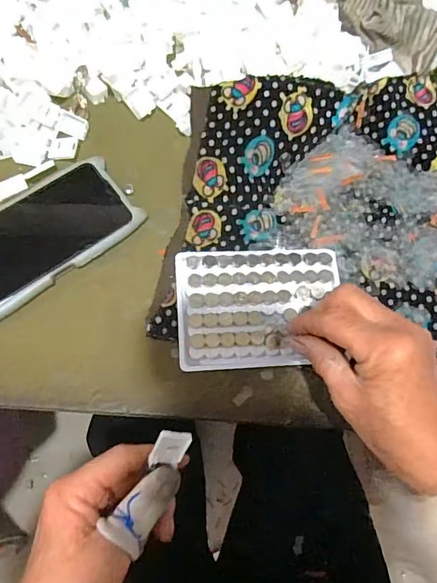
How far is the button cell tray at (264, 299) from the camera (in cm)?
36.5
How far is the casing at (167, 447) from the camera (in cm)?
28.7
